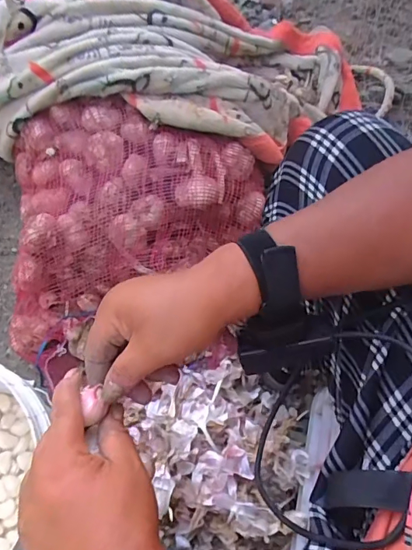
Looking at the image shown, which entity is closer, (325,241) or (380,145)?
(325,241)

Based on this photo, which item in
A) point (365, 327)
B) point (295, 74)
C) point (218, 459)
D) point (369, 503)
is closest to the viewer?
point (369, 503)

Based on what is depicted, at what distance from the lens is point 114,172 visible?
0.68 meters

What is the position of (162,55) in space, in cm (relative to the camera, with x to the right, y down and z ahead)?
(-6.4, -31.8, 68.1)

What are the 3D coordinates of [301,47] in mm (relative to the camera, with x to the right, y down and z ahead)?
(185, -441, 905)

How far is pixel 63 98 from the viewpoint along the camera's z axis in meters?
0.67

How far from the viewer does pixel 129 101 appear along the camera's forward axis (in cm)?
67.4

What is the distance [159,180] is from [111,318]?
1.338 ft

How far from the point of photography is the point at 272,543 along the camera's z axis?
25.50 inches

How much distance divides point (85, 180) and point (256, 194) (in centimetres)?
25.8

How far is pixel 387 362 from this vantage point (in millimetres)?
347

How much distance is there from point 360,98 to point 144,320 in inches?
30.79

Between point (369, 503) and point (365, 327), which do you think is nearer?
point (369, 503)

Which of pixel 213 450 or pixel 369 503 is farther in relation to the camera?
pixel 213 450

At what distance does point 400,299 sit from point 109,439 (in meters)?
0.24

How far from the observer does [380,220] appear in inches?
11.82

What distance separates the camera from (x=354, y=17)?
3.214ft

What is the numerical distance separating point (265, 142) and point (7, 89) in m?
0.38

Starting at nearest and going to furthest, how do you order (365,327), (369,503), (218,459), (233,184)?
(369,503) → (365,327) → (218,459) → (233,184)

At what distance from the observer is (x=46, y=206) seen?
68.4 cm

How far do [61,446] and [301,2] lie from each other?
1.07 meters

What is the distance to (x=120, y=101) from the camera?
2.228 feet

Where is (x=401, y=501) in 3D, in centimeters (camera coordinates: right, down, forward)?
(12.0, 13.9, 27.4)
